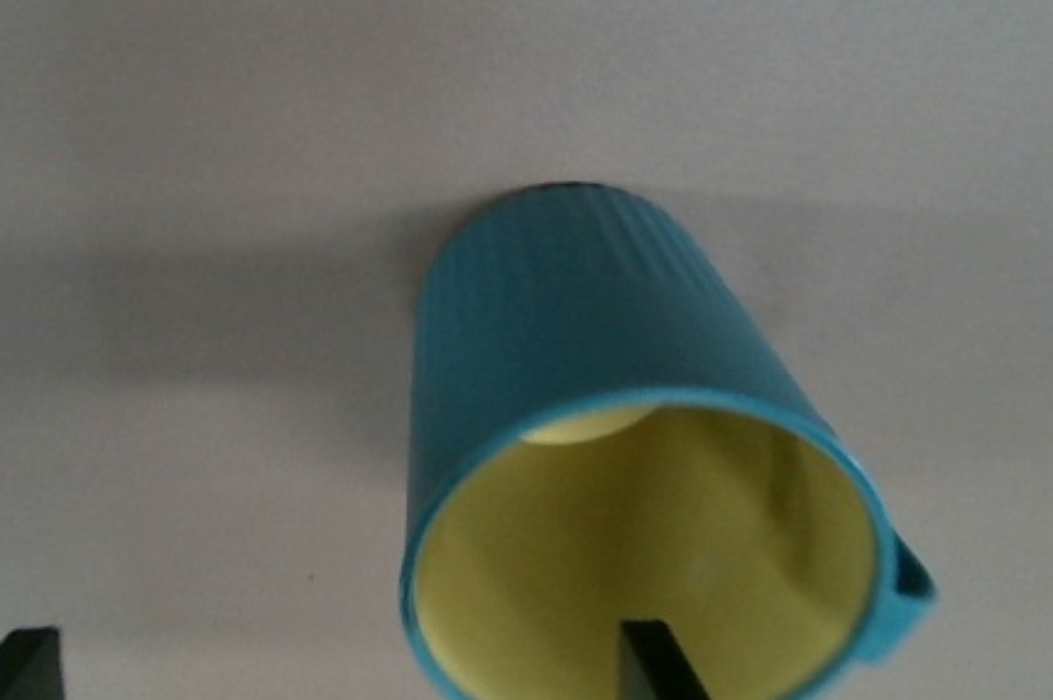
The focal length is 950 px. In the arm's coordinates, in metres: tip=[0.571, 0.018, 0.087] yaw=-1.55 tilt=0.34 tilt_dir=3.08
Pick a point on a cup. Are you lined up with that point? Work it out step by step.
Cup: at (613, 334)
Where the gripper would land: (370, 367)
Offset right in the picture ≈ 0.045 m
Offset up in the picture ≈ 0.051 m
Picture right, in the arm's axes = (cos(yaw), sin(yaw)) = (cos(-1.55), sin(-1.55)) = (0.021, -1.000)
Picture up, in the arm's axes = (-sin(yaw), cos(yaw)) = (1.000, 0.021)
Move = offset right × picture right + offset up × picture up = 0.045 × (0.021, -1.000) + 0.051 × (1.000, 0.021) = (0.052, -0.044) m
Target = tip + move = (0.571, 0.018) + (0.052, -0.044) = (0.623, -0.026) m
Length of the move = √(0.052² + (-0.044)²) = 0.068 m
Lined up (within 0.02 m)? 0.068 ≥ 0.02, so no
